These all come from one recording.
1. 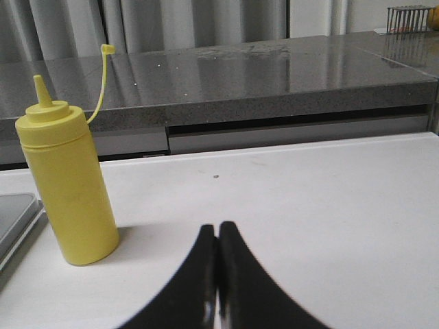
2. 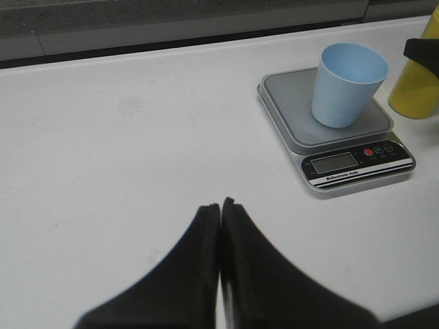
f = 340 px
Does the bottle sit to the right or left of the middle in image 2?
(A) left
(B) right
B
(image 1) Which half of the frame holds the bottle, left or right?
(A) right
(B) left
B
